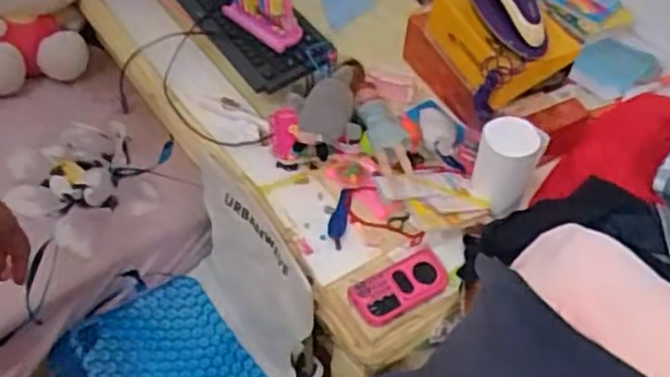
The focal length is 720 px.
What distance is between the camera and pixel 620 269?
0.795m

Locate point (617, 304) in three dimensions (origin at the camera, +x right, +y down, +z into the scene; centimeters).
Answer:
(30.6, 12.5, 77.1)

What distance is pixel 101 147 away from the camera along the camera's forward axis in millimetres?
1310

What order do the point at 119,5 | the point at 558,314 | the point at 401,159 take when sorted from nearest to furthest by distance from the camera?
1. the point at 558,314
2. the point at 401,159
3. the point at 119,5

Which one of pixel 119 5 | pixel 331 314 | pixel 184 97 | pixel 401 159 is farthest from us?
pixel 119 5

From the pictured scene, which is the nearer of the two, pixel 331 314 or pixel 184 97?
pixel 331 314

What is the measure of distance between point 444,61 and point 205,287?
0.590 metres

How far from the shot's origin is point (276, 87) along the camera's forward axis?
1.236m

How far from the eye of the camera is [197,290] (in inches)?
51.29

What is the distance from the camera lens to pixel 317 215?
110.4 cm

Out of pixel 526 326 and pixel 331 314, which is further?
pixel 331 314

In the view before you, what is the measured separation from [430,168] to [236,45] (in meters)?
0.420

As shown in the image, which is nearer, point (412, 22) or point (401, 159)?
point (401, 159)

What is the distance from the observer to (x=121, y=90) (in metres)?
1.392

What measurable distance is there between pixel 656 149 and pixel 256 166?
2.110ft

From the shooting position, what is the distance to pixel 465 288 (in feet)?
3.297

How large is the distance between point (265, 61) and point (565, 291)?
0.680 meters

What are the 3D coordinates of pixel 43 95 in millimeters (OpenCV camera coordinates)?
(-548, -174, 1352)

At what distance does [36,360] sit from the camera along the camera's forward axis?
1145 mm

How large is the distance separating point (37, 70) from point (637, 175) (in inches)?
42.80

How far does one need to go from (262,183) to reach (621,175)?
578 millimetres

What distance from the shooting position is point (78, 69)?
1.434 meters

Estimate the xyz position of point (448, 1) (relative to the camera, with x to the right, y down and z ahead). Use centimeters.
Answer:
(18.8, -31.0, 119.4)
